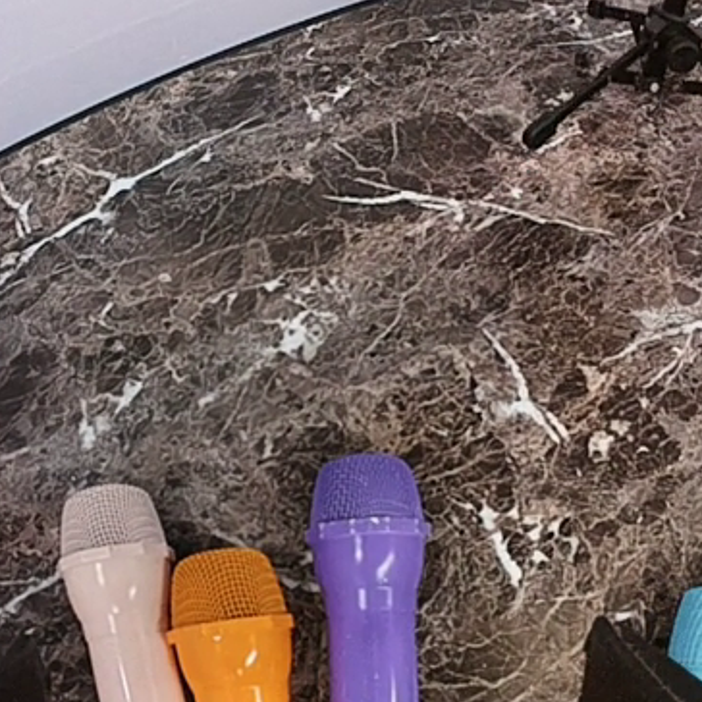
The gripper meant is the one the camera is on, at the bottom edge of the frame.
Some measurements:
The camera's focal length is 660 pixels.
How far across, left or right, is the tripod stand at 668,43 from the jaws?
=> 21.9 cm to the right.
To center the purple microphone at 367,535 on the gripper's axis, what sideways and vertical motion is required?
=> 2.2 cm to the right; 7.9 cm down.
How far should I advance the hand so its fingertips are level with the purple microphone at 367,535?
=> 12.1 cm.
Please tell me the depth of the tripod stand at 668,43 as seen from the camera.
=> 33.1 cm.
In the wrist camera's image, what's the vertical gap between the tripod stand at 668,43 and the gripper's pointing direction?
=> 10.9 cm up.
